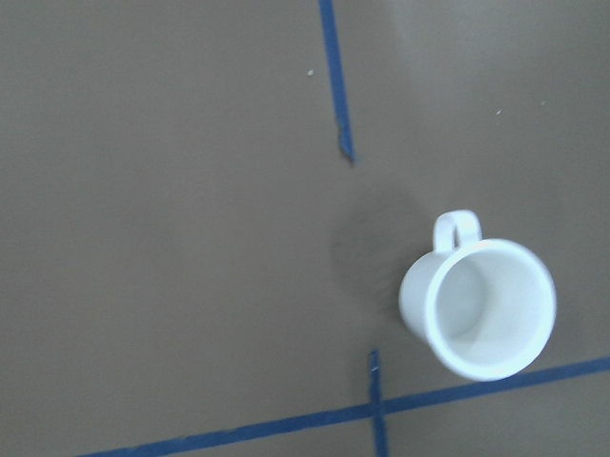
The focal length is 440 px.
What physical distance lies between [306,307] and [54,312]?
0.172m

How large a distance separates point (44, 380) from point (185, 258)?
12.3cm

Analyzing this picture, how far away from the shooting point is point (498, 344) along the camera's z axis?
29.1 centimetres

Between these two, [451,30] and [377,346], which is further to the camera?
[451,30]

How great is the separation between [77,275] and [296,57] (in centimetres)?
22.0

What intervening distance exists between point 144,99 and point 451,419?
0.319 meters

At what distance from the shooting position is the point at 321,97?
1.078 ft

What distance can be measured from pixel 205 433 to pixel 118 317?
10.0 centimetres

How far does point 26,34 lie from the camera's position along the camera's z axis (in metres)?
0.314

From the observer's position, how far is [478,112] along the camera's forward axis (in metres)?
0.338

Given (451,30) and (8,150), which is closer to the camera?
(8,150)

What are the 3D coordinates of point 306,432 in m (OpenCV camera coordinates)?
(0.001, 0.141, 0.310)

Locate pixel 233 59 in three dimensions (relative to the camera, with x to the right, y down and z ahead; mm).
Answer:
(-52, -126, 326)

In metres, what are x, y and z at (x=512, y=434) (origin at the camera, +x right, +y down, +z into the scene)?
(0.150, 0.148, 0.321)

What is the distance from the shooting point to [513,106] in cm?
34.0

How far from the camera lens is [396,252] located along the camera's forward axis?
324 millimetres

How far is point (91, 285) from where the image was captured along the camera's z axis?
30.4 centimetres

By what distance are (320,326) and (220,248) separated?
3.55 inches

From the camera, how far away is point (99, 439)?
0.979 ft

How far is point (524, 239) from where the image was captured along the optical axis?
1.089 ft

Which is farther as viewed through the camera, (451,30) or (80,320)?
(451,30)
